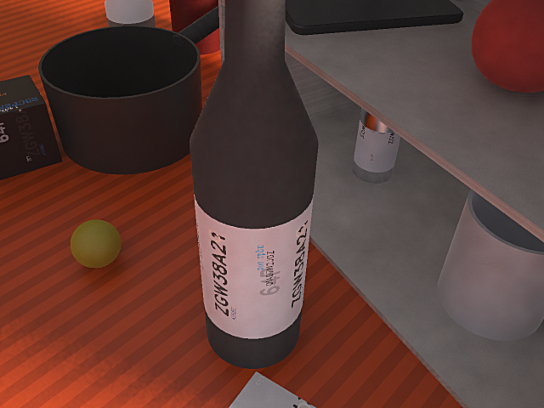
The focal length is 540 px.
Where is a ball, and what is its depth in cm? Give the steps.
Pixel: (95, 243)
Edges: (96, 219), (96, 267)
Size in pixels = 267 - 219 = 48 px
Real size: about 4.1 cm
Distance = focal length * real size / size in pixels = 540 * 4.1 / 48 = 46.1 cm
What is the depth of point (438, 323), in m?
0.445
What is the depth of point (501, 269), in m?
0.388
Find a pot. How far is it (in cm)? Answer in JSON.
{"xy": [124, 72], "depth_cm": 68.3}
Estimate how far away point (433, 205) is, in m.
0.554
